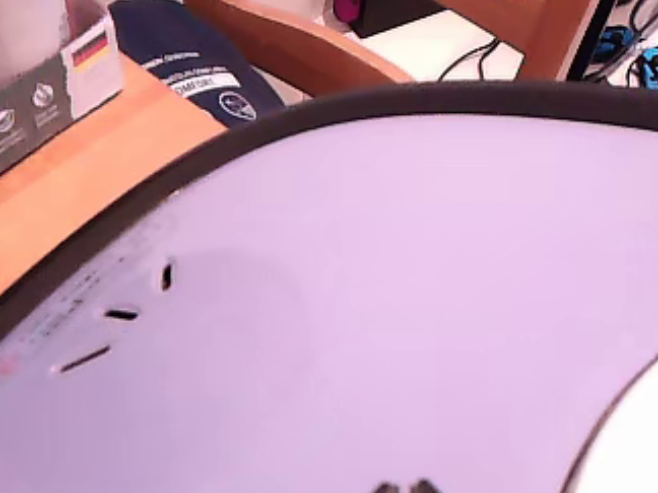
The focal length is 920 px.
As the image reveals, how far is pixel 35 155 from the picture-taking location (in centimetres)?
48.2

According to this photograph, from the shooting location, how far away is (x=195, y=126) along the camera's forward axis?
1.679 feet

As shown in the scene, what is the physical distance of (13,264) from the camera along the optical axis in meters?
0.437

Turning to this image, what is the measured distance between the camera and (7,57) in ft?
1.444
